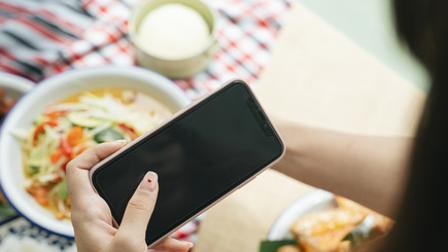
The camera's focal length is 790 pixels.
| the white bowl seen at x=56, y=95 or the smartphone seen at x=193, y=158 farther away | white bowl |
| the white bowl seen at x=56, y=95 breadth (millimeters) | 183 |
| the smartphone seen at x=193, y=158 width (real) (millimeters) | 79 |
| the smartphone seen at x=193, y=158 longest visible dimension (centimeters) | 14.9 |
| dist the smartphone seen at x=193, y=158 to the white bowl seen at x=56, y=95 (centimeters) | 21.0 |
